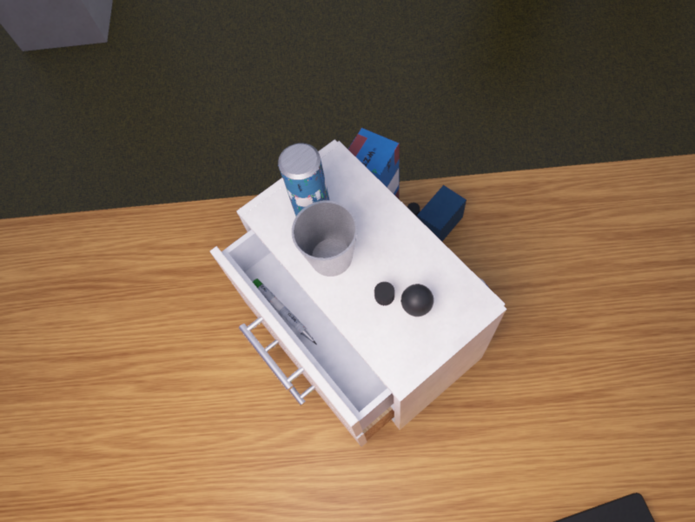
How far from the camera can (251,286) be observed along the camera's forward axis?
2.802 feet

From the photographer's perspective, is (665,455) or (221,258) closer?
(221,258)

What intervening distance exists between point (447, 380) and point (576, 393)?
0.745 ft

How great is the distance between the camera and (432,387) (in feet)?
2.79

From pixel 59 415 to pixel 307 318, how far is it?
0.48m

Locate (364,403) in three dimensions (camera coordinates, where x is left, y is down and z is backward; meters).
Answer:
(-0.024, 0.205, -0.858)

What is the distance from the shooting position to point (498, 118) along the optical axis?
7.368 ft

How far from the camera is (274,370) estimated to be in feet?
2.73

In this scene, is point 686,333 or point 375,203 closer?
point 375,203

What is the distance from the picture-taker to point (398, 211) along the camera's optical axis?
0.85m

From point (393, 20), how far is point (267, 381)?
192.6cm

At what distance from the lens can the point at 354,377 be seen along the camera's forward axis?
0.87 metres

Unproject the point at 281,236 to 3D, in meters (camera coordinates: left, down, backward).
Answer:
(0.093, -0.035, -0.845)

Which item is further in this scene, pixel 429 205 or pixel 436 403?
pixel 429 205

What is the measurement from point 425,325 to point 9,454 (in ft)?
2.46

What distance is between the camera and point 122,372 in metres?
1.04

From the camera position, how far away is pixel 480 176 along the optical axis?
114.6cm
